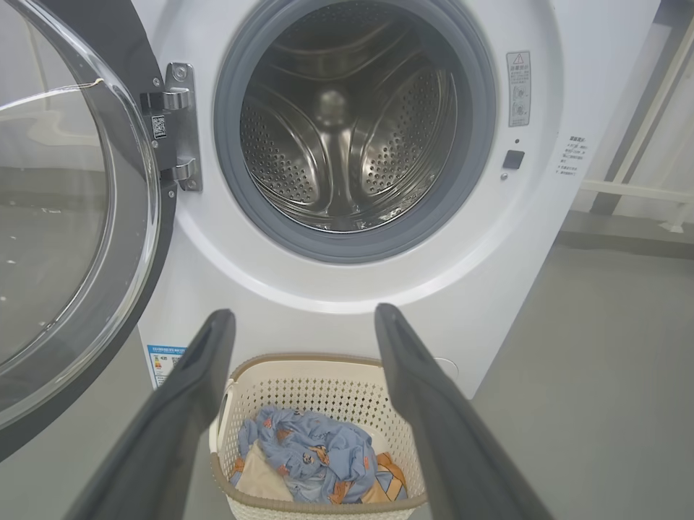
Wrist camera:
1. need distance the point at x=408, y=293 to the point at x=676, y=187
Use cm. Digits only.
145.9
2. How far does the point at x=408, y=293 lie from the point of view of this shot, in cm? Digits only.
53.3
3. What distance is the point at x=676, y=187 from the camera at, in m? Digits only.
1.392
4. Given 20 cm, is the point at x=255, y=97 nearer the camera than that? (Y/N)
N
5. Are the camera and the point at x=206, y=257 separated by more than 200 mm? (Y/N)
Y
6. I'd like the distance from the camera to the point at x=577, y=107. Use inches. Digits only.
16.3
